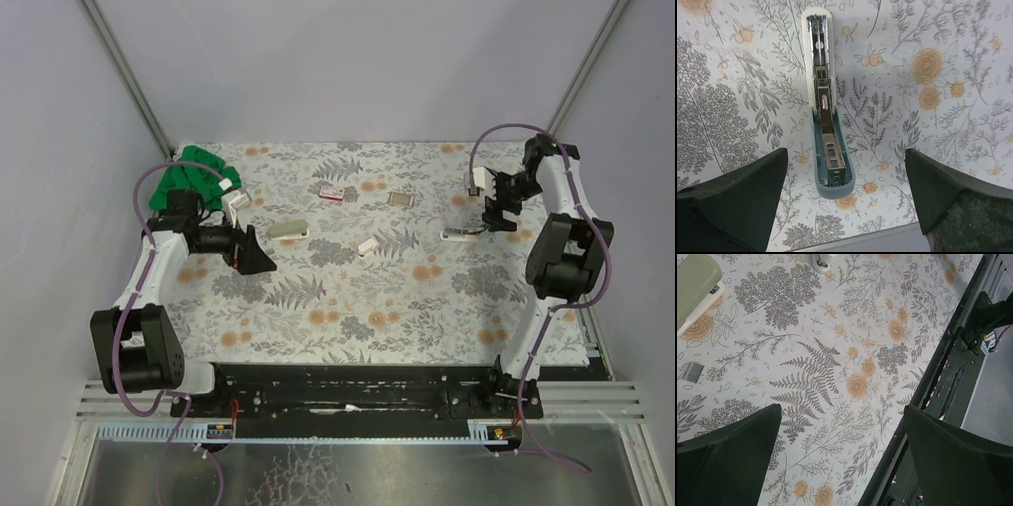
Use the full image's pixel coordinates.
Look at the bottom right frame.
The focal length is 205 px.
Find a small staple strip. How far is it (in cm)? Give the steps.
Location: (694, 372)
Endpoints: (689, 381), (698, 363)
Size in the image = sqrt((698 - 689)**2 + (381 - 363)**2) = 20 px
True size ~ 2.3 cm
Distance = focal length * true size / size in the image = 205 * 2.3 / 20 = 23.6 cm
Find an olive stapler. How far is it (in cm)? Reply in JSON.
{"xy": [695, 280], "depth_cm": 20.1}
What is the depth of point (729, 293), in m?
0.261
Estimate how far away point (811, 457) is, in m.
0.294
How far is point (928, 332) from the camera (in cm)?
45.4
